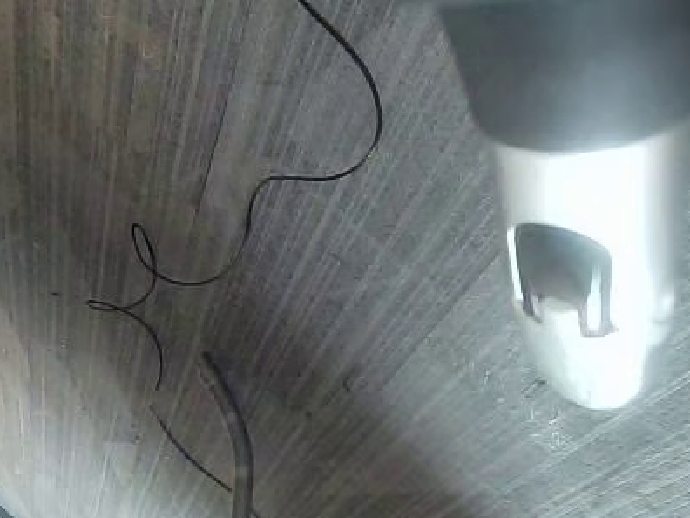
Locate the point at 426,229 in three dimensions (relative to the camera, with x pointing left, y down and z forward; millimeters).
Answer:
(-104, -37, 667)

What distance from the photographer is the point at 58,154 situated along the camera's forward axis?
930 mm

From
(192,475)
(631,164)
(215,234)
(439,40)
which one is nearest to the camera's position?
(631,164)

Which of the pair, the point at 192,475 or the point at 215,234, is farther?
the point at 192,475

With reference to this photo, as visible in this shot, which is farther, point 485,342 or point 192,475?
point 192,475

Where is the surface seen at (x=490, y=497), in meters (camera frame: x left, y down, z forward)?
(-0.233, 0.381, 0.819)

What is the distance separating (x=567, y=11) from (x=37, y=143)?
103.5 centimetres

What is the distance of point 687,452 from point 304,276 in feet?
1.840

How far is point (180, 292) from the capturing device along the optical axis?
3.111ft

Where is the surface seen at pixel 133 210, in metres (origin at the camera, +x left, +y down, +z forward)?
(0.357, -0.082, 0.907)

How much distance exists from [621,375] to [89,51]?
85.5 centimetres

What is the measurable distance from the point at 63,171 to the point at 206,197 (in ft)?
1.033

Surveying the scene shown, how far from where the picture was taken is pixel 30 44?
83.4cm

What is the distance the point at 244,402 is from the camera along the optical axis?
1004 mm

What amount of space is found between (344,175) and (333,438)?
49.6cm

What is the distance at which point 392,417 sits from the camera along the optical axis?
2.757 feet

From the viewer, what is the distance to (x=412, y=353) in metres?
0.765

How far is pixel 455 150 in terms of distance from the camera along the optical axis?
1.999 feet

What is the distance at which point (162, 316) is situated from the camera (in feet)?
3.294

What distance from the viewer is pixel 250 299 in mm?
874

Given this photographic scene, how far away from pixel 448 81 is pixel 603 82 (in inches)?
20.67

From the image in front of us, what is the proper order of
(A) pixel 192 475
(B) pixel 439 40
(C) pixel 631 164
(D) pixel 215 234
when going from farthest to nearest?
1. (A) pixel 192 475
2. (D) pixel 215 234
3. (B) pixel 439 40
4. (C) pixel 631 164
